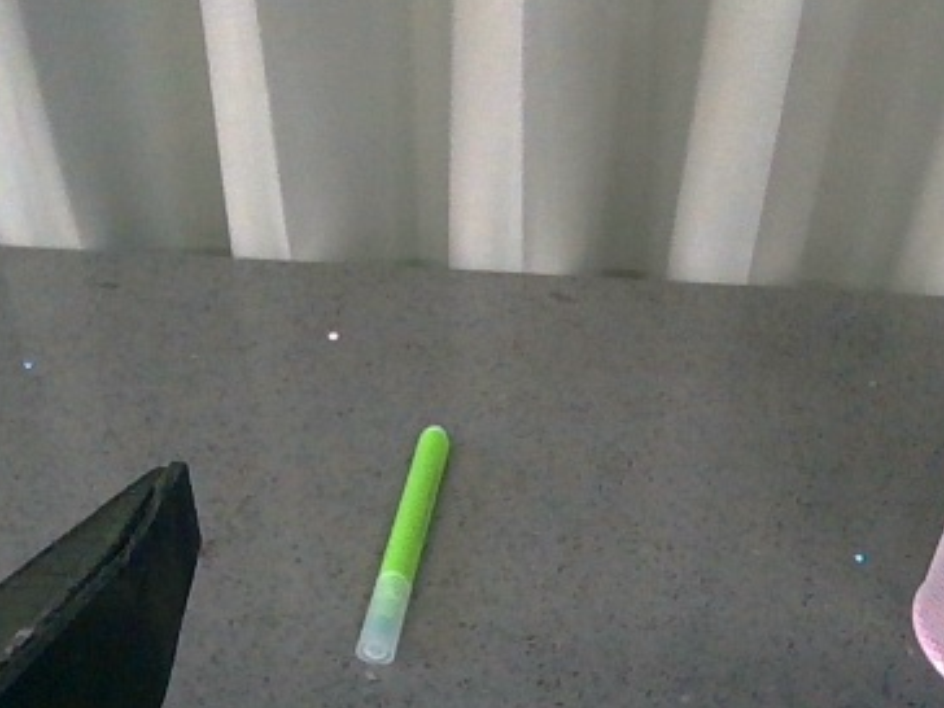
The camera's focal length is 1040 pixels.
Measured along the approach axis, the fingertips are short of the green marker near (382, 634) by 21.6cm.
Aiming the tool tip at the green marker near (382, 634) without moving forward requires 6.0cm to the left and 26.1cm down.
